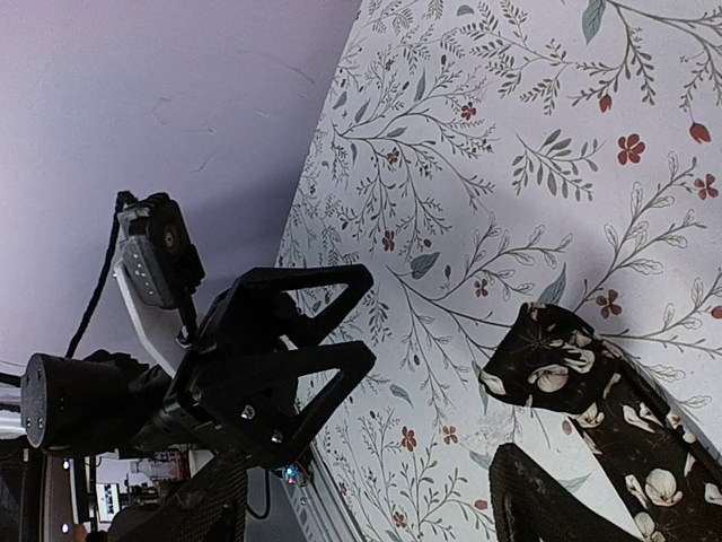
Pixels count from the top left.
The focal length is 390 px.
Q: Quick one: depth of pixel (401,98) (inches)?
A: It's 13.0 inches away.
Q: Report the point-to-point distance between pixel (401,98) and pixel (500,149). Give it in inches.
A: I'd say 5.4 inches.
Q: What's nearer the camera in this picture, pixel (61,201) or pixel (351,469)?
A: The nearer one is pixel (351,469).
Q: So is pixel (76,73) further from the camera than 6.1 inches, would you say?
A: yes
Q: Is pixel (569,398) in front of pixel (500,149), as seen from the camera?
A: yes
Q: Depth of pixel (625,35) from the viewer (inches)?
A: It's roughly 6.0 inches from the lens.
